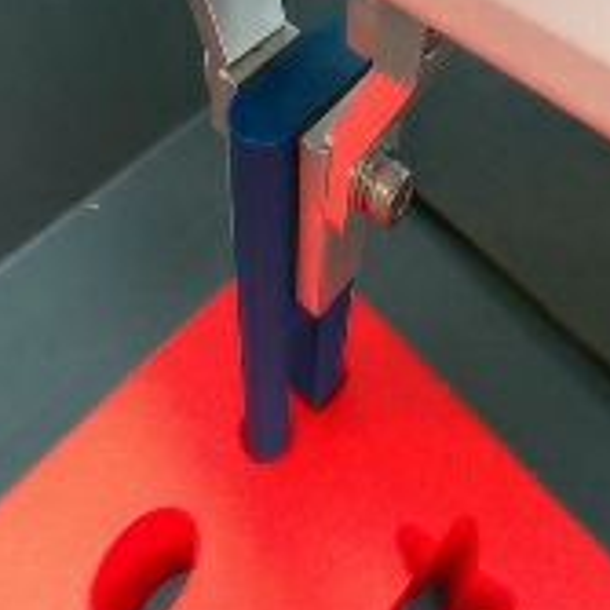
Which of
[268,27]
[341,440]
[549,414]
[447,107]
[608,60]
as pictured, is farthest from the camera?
[447,107]

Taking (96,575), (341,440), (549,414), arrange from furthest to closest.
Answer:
1. (549,414)
2. (341,440)
3. (96,575)

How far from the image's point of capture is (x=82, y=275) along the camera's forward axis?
291 millimetres

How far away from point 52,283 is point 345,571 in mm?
197

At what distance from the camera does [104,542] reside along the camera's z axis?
0.18 metres

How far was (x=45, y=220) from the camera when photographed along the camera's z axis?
30.4 centimetres

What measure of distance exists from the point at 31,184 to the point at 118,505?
0.17 metres

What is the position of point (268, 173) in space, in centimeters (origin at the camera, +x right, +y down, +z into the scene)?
(-0.8, -2.0, 12.0)

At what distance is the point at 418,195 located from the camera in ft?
1.05

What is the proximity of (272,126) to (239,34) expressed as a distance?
2.2 centimetres

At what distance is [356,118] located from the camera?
0.371 feet

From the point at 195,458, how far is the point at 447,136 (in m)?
0.18

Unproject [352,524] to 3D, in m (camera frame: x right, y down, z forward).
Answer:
(0.015, 0.053, 0.182)

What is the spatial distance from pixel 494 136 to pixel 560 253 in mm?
52

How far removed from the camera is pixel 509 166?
282 millimetres

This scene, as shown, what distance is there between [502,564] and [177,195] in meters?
0.22

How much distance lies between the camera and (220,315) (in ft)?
0.72

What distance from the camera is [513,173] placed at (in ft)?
0.92

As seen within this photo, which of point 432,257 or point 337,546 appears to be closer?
point 337,546

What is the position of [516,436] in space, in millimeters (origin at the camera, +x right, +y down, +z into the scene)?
(92, 43, 252)

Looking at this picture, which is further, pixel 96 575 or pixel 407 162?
pixel 407 162

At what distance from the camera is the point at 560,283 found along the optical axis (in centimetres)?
27.2
